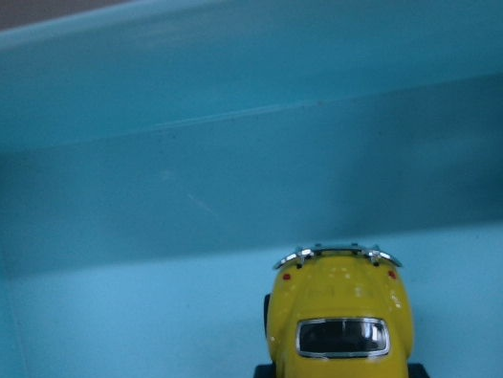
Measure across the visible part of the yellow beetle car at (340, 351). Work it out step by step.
Actual span: about 4.5 cm
Edges: (270, 351), (410, 351)
Apparent span = 410 - 270 = 140 px
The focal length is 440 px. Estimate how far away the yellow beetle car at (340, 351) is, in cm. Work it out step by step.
Distance from the camera = focal length * actual span / apparent span = 440 * 4.5 / 140 = 14.1 cm
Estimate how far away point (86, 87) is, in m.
0.144
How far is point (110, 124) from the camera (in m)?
0.189
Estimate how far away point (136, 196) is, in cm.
20.8
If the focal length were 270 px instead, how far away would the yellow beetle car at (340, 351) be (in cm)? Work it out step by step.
Distance from the camera = focal length * actual span / apparent span = 270 * 4.5 / 140 = 8.7 cm
